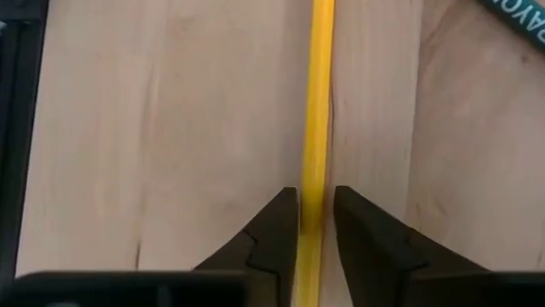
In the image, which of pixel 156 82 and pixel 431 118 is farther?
pixel 156 82

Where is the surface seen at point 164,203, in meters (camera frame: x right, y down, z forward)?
(-0.037, 0.017, 0.118)

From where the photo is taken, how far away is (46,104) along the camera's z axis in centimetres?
13.1

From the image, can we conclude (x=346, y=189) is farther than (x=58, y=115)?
No

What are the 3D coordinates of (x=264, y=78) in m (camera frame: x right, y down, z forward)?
(-0.003, -0.025, 0.109)

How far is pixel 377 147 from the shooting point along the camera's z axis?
98 mm

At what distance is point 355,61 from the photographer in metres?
0.100

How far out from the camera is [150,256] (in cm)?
12.0

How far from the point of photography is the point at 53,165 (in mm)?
130

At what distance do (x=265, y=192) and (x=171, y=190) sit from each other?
0.034m

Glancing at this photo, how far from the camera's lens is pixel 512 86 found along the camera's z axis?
90 mm

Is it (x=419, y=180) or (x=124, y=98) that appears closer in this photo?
(x=419, y=180)

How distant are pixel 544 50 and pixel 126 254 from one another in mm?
146

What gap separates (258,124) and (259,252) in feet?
0.174

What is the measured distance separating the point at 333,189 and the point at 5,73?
134mm

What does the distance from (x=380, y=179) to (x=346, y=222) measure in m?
0.019

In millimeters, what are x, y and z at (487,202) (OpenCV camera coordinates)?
(61, 14, 92)

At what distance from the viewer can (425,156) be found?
0.313 feet

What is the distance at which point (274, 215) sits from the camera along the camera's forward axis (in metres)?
0.083

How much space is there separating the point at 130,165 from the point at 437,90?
105 mm

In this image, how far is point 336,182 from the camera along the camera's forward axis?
0.334 feet
